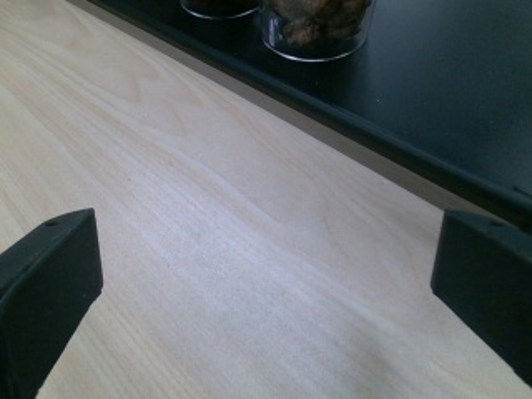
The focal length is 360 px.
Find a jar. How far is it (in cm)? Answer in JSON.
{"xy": [313, 29], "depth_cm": 19.1}
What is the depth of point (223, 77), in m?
0.216
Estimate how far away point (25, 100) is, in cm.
21.6
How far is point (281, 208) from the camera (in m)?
0.160
